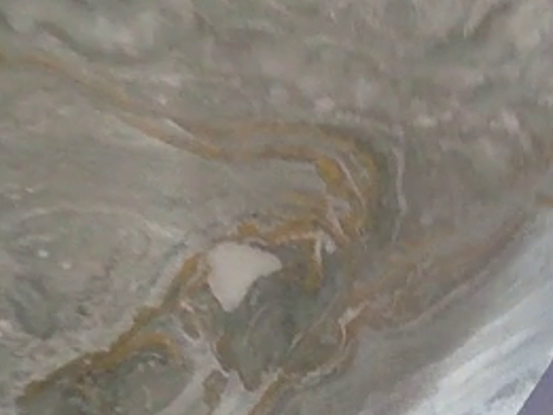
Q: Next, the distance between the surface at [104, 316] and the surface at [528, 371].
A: Straight line: 13.6 centimeters.
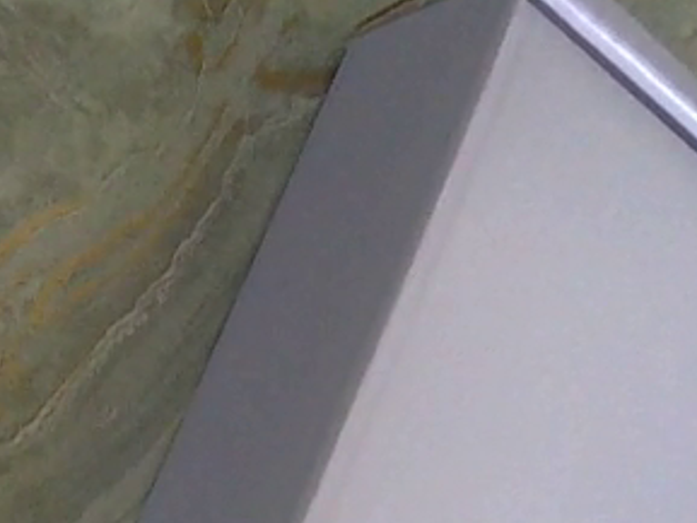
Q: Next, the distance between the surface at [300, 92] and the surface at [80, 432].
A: Straight line: 6.2 centimeters.
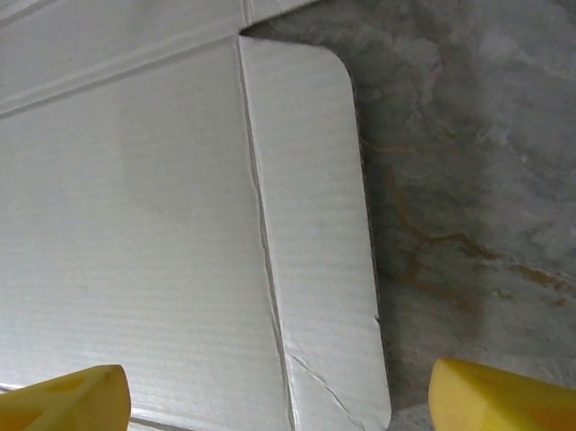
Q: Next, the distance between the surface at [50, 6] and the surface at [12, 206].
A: Straight line: 9.4 centimeters.
